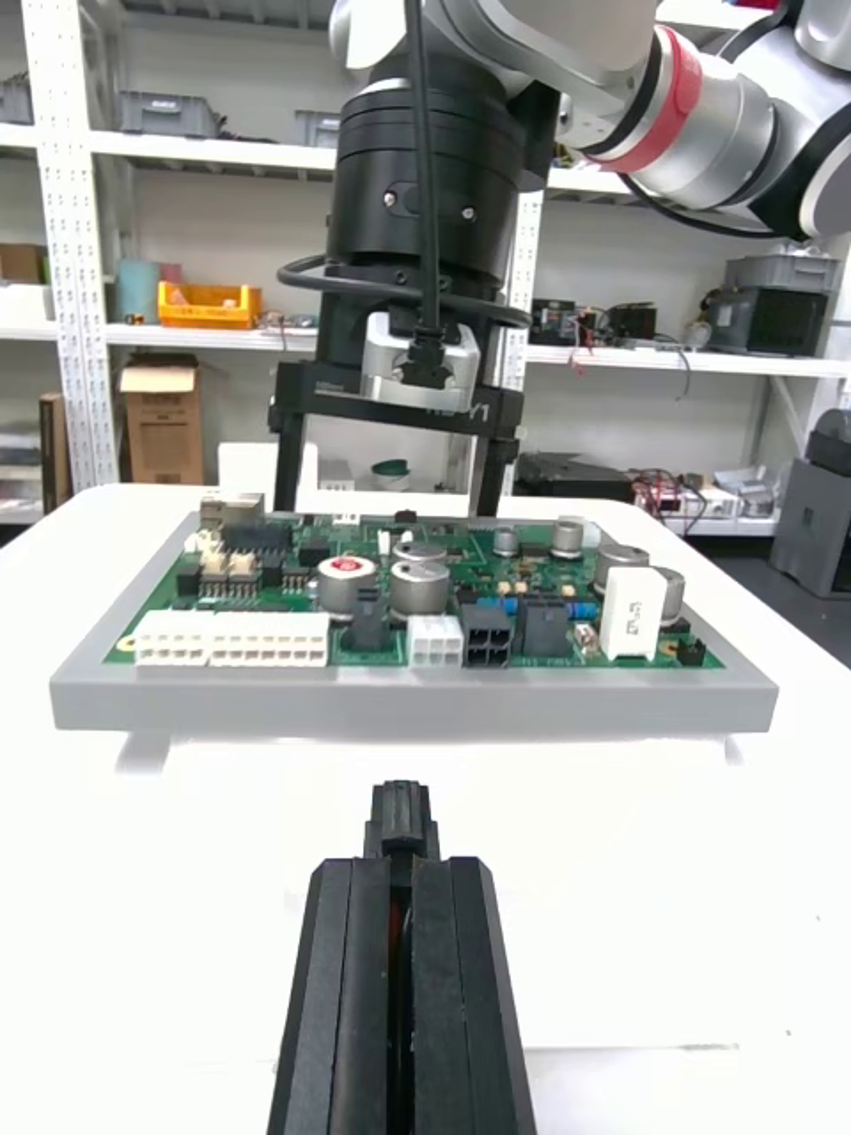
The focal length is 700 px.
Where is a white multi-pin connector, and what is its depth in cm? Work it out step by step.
Location: (426, 641)
Edges: (408, 641), (461, 641)
Size in pixels = 461 − 408 = 53 px
Real size ≈ 1.5 cm
Depth = focal length × real size / size in pixels = 700 × 1.5 / 53 = 19.8 cm
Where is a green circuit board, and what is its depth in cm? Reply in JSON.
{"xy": [470, 557], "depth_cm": 28.7}
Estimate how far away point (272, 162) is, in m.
2.115
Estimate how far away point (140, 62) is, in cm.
226.9
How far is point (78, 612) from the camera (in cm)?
53.5
